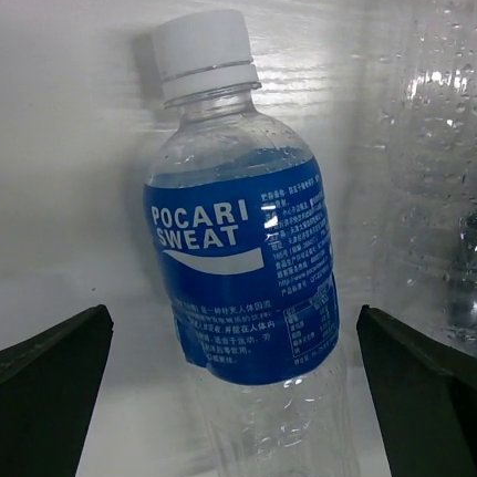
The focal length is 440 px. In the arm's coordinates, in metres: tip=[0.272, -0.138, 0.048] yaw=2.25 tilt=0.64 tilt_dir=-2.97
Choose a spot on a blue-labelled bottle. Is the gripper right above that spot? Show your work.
Blue-labelled bottle: pixel (248, 283)
Where the gripper would land: (232, 315)
Error right in the image ~ 0.001 m
Error up in the image ~ 0.017 m
Image right, in the arm's axes = (cos(yaw), sin(yaw)) = (cos(2.25), sin(2.25)) = (-0.628, 0.778)
Image up, in the arm's axes = (-sin(yaw), cos(yaw)) = (-0.778, -0.628)
Move = error right * image right + error up * image up = 0.001 * (-0.628, 0.778) + 0.017 * (-0.778, -0.628) = (-0.014, -0.010) m
Target = tip + move = (0.272, -0.138) + (-0.014, -0.010) = (0.258, -0.148) m
Distance to move = sqrt((-0.014)**2 + (-0.010)**2) = 0.017 m
Lined up (within 0.02 m)? 0.017 < 0.02, so yes
